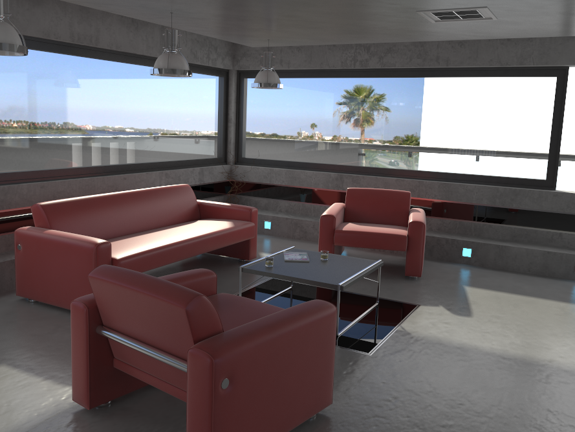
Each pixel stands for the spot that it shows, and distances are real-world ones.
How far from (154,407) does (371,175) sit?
5.49 m

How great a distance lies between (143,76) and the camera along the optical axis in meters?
7.40

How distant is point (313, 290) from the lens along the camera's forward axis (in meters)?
5.89

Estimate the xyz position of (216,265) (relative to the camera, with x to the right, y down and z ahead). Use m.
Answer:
(-0.83, 0.58, 6.72)

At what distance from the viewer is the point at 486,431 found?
331 centimetres

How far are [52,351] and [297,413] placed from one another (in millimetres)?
2008

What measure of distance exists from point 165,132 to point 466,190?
4121 mm

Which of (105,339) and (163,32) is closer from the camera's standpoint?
(105,339)

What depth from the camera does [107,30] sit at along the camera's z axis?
656cm

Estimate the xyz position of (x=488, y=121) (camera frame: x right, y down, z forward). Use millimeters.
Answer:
(2601, -1223, 7474)

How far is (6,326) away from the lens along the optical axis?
14.9 ft

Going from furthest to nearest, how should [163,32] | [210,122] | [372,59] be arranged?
[210,122] → [372,59] → [163,32]

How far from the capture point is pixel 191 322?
2.68 m

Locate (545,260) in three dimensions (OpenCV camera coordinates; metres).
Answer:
(3.04, 0.52, 6.84)

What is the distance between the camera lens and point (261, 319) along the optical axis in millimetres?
3000

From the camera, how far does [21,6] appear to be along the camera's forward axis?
5.54 metres

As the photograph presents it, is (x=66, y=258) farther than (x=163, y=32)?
No

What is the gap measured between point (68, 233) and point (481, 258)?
488 centimetres

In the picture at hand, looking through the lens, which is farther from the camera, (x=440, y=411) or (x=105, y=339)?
(x=440, y=411)

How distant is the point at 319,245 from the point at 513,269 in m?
2.42

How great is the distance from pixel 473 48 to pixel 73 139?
502 centimetres

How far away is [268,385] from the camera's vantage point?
289 centimetres

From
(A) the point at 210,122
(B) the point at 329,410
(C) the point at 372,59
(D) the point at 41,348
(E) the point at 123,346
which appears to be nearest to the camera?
(E) the point at 123,346
